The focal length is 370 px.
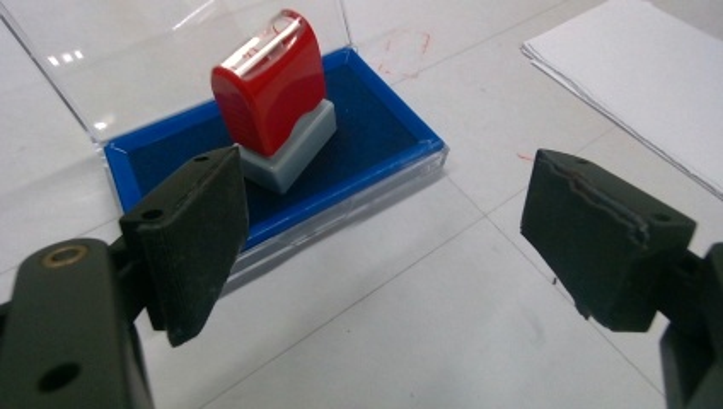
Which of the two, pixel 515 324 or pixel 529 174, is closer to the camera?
pixel 515 324

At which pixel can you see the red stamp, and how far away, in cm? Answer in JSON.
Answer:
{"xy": [271, 91], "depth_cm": 12.6}

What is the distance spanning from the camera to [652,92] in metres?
0.204

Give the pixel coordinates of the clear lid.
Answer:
[171, 51]

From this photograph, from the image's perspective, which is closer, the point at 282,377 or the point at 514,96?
the point at 282,377

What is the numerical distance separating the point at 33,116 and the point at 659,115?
33.7 cm

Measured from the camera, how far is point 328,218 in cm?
15.8

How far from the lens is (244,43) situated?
12.3cm

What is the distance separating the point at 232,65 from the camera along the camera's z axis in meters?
0.116

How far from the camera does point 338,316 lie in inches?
5.61

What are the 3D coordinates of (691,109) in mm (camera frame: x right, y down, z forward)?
(176, -51, 196)

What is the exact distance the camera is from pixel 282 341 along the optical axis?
5.41 inches

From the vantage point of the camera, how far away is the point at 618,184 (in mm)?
79

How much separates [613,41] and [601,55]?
1.7cm

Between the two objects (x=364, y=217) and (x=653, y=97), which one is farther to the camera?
(x=653, y=97)

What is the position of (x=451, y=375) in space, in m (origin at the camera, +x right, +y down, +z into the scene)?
(0.032, 0.061, 0.131)

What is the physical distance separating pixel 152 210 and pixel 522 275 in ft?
0.445

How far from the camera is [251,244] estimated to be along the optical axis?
143 mm

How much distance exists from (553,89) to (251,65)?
17.0cm
